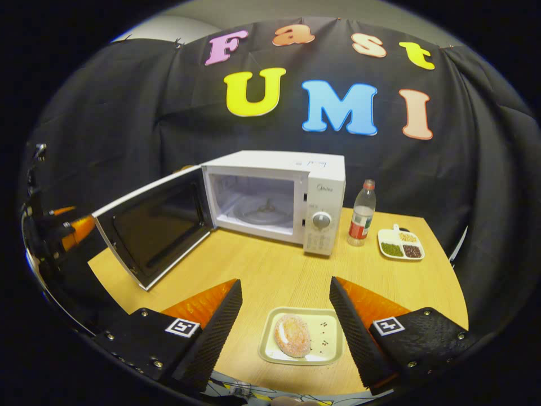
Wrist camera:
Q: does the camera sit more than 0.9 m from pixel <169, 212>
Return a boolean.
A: false
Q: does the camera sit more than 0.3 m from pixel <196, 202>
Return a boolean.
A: true
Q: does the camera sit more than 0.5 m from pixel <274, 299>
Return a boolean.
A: false
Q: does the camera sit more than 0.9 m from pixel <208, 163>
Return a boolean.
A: false
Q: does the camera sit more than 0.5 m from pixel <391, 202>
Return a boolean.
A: true
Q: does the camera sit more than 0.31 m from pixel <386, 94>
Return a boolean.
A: true
